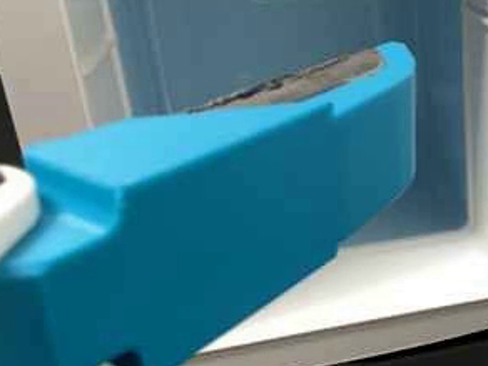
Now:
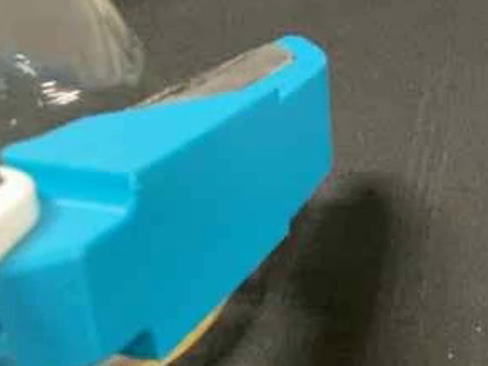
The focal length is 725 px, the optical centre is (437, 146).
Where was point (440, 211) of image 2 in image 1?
out of view
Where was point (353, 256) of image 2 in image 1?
out of view
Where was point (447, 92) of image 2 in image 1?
out of view
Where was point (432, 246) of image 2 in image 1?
out of view
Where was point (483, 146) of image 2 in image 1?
out of view
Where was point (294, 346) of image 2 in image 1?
out of view
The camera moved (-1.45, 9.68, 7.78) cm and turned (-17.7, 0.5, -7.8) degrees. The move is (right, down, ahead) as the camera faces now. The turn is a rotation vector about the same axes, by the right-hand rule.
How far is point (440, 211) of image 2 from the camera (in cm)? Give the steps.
In image 1: out of view, so can't triangulate
Depth ≈ 21.6 cm
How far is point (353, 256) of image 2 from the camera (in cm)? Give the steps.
In image 1: out of view, so can't triangulate
Depth ≈ 20.2 cm
